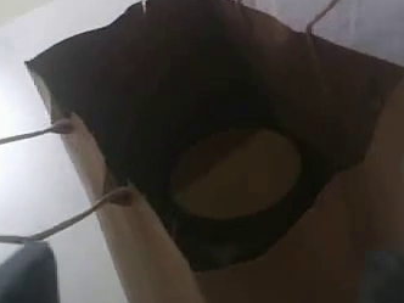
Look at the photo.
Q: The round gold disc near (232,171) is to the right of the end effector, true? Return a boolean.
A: True
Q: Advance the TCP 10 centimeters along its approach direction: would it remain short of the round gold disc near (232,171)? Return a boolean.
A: True
